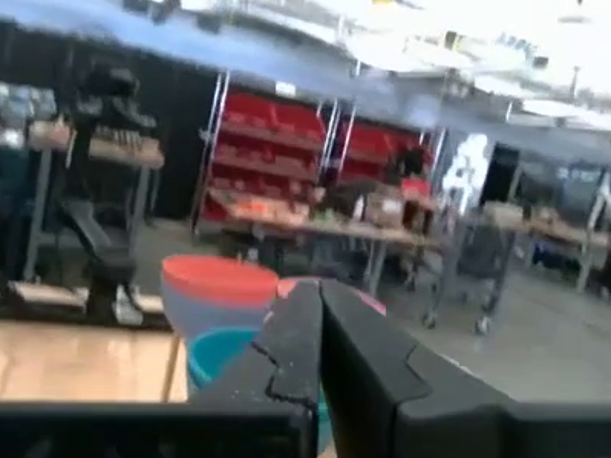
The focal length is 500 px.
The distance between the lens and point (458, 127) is 5.25 metres.
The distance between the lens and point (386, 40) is 4.83 metres.
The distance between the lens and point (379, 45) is 4.83 metres.
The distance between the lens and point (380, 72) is 4.92 metres.
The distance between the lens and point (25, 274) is 2.96 metres.
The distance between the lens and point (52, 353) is 0.81 metres.
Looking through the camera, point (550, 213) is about 5.64 metres away.
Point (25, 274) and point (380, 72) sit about 3.67 metres from each other.
